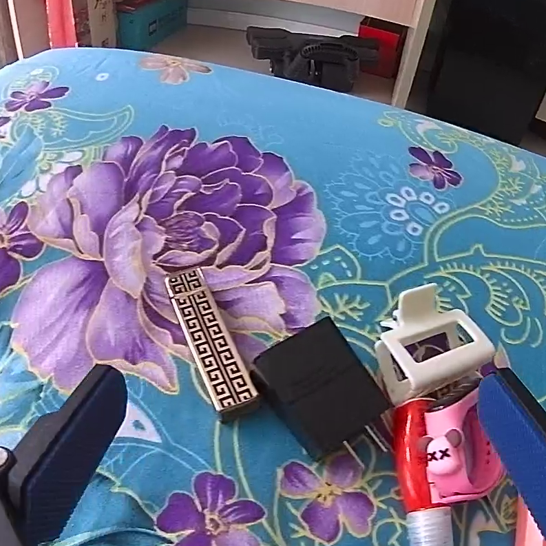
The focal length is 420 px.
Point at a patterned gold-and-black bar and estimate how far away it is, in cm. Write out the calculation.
Location: (212, 344)
Opposite edges: (189, 349), (229, 332)
Span in pixels = sqrt((229 - 189)^2 + (349 - 332)^2) = 43 px
Real span ≈ 2.0 cm
Distance from the camera = focal length * real span / span in pixels = 420 * 2.0 / 43 = 19.5 cm
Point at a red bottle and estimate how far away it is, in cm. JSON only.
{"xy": [412, 469], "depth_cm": 15.7}
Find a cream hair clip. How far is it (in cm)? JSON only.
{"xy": [432, 352], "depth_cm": 19.1}
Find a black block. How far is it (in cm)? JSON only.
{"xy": [323, 393], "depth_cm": 16.7}
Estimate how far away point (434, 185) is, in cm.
29.7
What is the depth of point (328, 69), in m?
1.063
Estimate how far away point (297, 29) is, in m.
1.442
